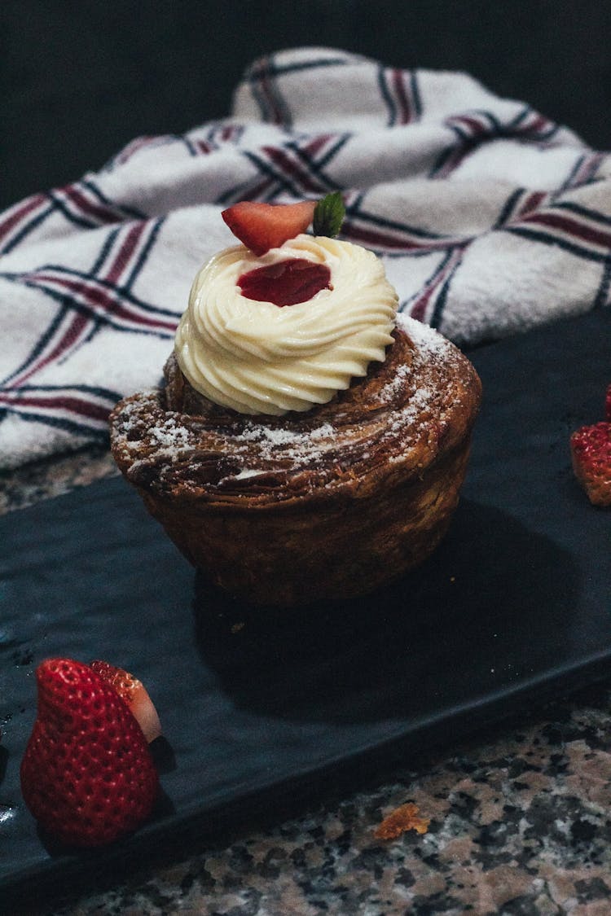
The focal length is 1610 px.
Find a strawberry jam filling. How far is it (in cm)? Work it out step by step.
Position in the image: (286, 281)
Endpoints: (239, 287), (330, 276)
Span in pixels = √((330 - 239)² + (287 - 276)²) = 92 px
Actual span ≈ 2.1 cm
Depth = focal length · actual span / span in pixels = 1610 · 2.1 / 92 = 36.8 cm
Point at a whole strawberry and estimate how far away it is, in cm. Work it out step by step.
Position in the image: (85, 760)
Endpoints: (65, 659), (102, 843)
Span in pixels = √((102 - 65)² + (843 - 659)²) = 188 px
Actual span ≈ 3.8 cm
Depth = focal length · actual span / span in pixels = 1610 · 3.8 / 188 = 32.5 cm
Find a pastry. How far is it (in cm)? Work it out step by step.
Position in the image: (300, 427)
Endpoints: (294, 602), (308, 234)
Span in pixels = √((308 - 294)² + (602 - 234)²) = 368 px
Actual span ≈ 8.5 cm
Depth = focal length · actual span / span in pixels = 1610 · 8.5 / 368 = 37.2 cm
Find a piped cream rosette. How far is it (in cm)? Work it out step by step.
Position in the image: (285, 335)
Endpoints: (178, 361), (397, 297)
Span in pixels = √((397 - 178)² + (361 - 297)²) = 228 px
Actual span ≈ 5.2 cm
Depth = focal length · actual span / span in pixels = 1610 · 5.2 / 228 = 36.7 cm
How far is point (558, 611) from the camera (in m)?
0.37
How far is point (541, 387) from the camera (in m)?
0.46
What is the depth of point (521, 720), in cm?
35.3
